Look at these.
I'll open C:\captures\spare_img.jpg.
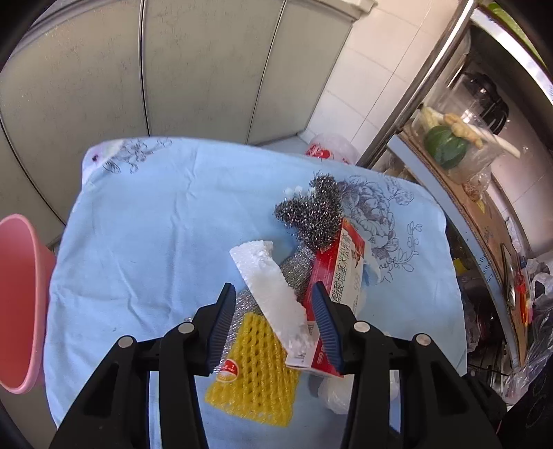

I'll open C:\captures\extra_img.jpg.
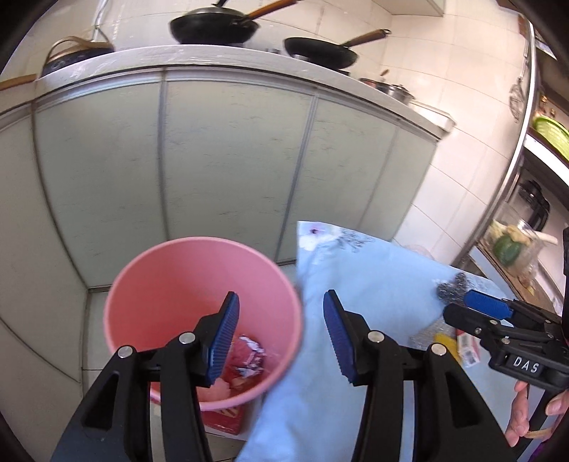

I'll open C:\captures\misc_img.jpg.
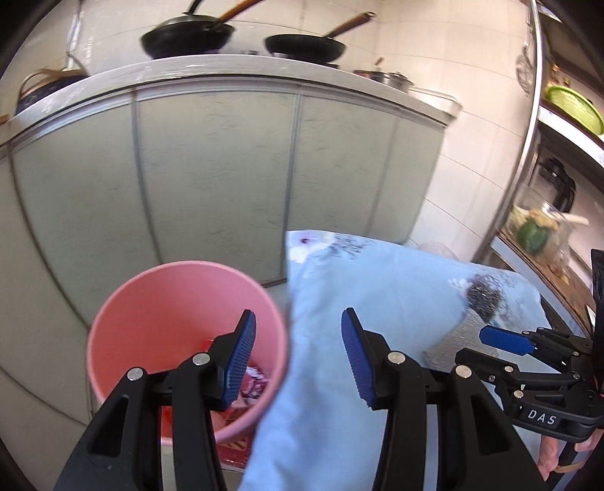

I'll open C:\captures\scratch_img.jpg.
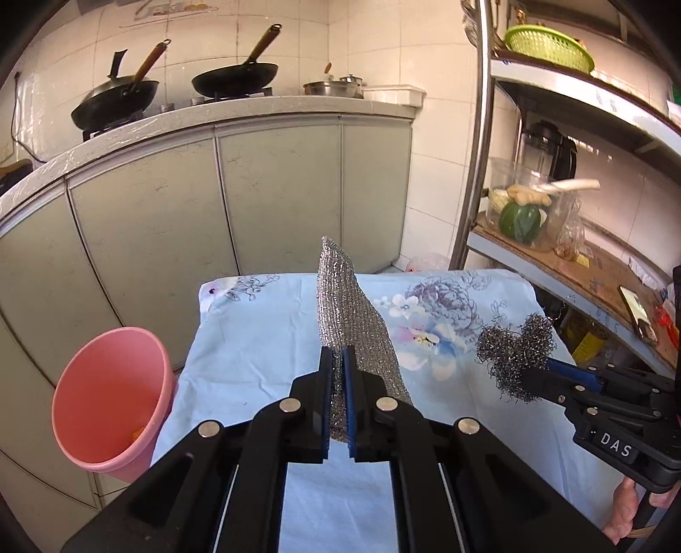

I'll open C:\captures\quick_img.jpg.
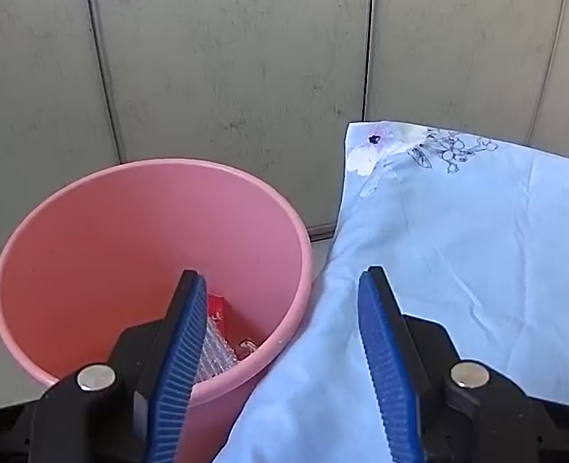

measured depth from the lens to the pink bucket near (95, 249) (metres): 0.412
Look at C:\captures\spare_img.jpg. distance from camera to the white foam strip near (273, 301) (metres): 0.144
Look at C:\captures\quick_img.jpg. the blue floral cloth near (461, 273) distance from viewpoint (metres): 0.333
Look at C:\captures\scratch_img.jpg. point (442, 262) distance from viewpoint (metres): 1.039
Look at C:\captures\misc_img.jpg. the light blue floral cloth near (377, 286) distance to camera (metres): 0.303
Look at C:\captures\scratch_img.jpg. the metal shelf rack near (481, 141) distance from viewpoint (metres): 0.412
